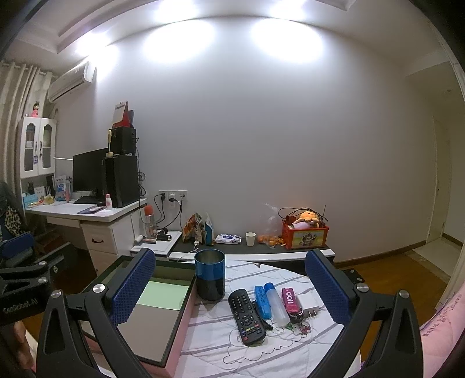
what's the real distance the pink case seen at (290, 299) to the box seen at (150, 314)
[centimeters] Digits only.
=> 30.7
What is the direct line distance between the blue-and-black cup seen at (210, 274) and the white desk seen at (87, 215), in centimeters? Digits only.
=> 107.8
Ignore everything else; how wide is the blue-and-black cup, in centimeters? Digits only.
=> 6.4
